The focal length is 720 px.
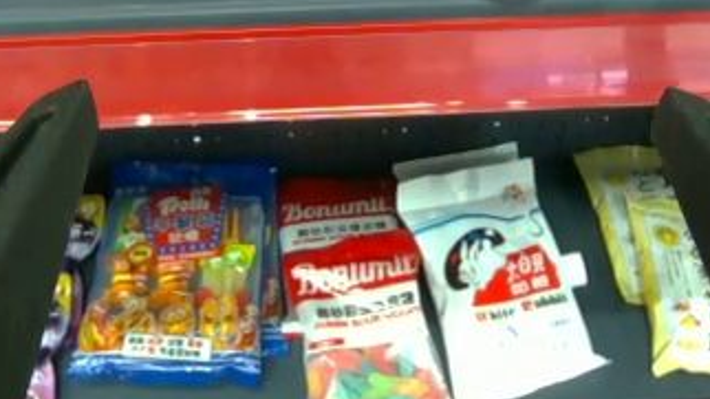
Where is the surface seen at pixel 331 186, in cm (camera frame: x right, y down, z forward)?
(-2.4, -1.5, 75.3)

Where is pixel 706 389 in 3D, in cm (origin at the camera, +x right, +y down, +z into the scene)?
(29.7, 15.9, 64.5)

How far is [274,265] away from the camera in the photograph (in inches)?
26.79

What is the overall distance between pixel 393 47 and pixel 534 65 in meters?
0.061

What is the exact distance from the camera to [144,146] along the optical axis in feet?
2.382

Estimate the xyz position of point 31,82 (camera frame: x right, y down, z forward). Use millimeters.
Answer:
(-132, -48, 290)

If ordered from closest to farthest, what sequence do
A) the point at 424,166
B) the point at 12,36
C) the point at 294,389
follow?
the point at 12,36 < the point at 294,389 < the point at 424,166

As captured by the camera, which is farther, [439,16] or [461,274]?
[461,274]

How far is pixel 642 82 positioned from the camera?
0.317 metres

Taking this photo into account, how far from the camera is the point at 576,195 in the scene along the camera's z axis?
0.766 metres

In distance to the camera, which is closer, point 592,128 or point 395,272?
point 395,272

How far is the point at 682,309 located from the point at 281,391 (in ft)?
1.169

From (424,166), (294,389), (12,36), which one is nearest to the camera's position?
(12,36)

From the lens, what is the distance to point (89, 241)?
2.252 feet

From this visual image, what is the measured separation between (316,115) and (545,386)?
1.377 feet

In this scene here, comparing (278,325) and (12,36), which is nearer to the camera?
(12,36)

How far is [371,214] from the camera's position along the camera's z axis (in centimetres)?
70.8

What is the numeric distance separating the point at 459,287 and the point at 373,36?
0.391 meters

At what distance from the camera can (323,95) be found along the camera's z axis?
0.984 ft

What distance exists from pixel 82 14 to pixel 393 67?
0.424 feet

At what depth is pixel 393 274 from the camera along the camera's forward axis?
654 mm

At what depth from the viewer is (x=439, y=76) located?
302 millimetres

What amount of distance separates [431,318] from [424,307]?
0.036ft
